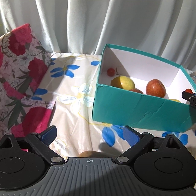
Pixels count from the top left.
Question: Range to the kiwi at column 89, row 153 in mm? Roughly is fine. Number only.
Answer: 180

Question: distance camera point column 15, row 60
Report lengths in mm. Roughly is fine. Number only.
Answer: 242

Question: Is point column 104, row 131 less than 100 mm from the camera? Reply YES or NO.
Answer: NO

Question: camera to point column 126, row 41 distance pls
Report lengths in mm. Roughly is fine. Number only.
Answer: 455

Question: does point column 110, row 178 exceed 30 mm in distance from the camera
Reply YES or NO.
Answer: YES

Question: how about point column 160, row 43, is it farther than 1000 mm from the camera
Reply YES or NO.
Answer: NO

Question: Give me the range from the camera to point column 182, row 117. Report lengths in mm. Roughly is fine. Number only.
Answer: 206

